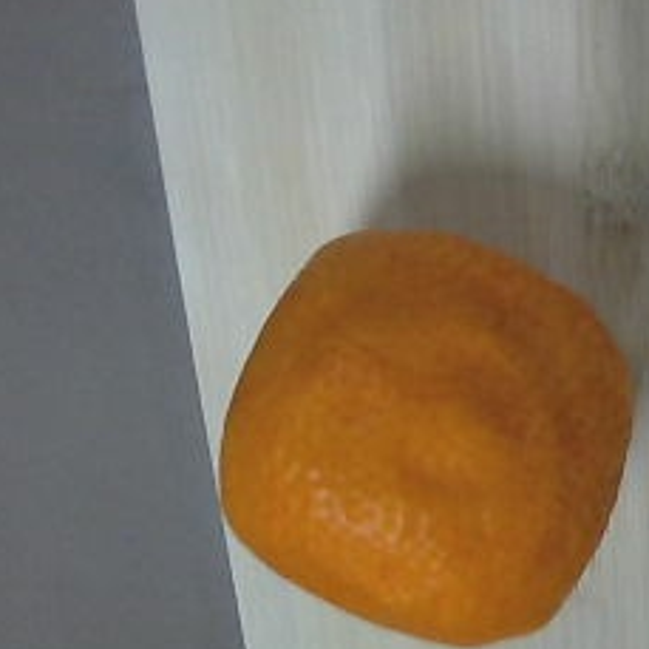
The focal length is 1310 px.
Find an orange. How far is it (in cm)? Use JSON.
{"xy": [426, 432], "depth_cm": 21.1}
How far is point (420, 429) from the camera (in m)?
0.211
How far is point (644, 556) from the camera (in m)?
0.285
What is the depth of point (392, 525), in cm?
21.3
